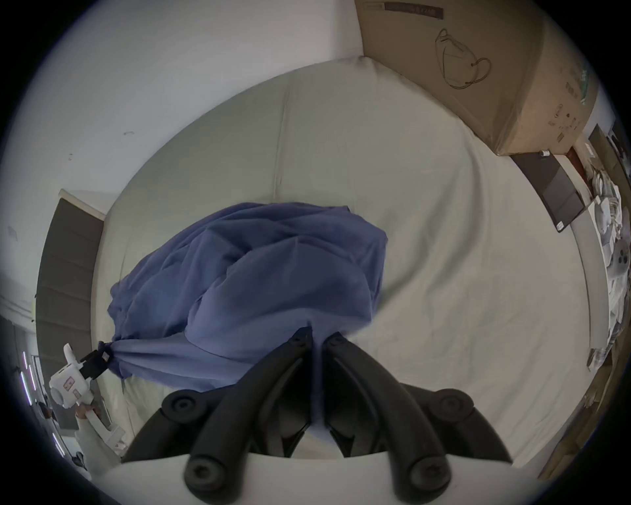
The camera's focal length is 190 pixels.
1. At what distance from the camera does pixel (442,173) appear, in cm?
~19.6cm
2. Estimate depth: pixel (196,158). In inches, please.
~13.7in
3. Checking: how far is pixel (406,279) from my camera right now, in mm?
~172mm
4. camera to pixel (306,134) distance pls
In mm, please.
~271mm
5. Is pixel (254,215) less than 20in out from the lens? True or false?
True
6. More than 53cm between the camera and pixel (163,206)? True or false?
False
